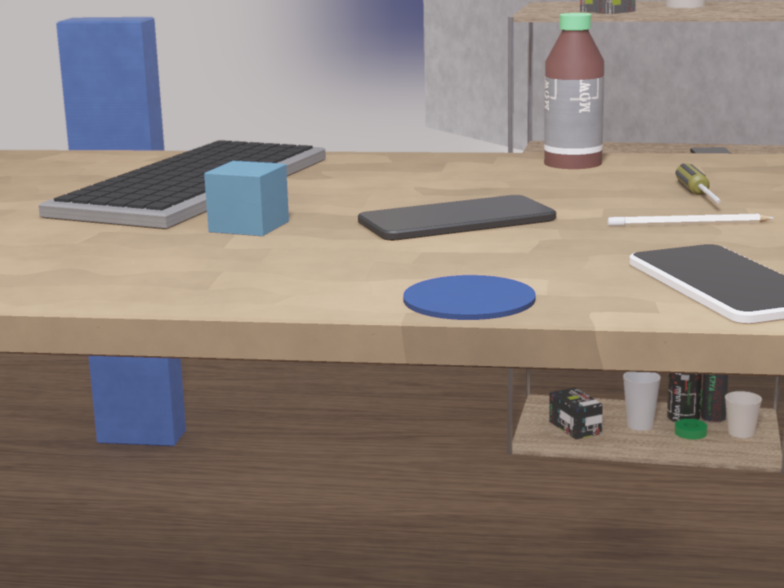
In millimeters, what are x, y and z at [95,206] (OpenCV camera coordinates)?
(-253, -75, 1130)

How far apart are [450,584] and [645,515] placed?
1.474 ft

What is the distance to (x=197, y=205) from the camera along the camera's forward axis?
114.0cm

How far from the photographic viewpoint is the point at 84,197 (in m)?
1.150

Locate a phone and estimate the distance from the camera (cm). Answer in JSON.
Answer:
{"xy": [455, 217], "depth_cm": 108.4}

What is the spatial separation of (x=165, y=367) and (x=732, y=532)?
1205 millimetres

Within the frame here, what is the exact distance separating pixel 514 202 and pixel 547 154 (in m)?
0.191

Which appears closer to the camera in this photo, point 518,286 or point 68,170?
point 518,286

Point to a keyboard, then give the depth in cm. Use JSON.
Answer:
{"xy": [170, 185], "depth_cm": 118.9}

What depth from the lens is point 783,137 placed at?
181.93 inches

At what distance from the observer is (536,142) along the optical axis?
2879 millimetres

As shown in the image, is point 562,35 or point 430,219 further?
point 562,35

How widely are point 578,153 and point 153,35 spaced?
157.9 centimetres

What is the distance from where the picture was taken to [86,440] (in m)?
2.906

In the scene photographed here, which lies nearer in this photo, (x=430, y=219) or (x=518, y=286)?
(x=518, y=286)

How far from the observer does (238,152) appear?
1328mm

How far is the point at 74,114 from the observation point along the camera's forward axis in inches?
105.04

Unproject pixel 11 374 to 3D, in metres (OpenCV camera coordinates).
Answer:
(-0.957, 0.202, 3.316)

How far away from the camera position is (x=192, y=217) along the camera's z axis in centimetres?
113.7
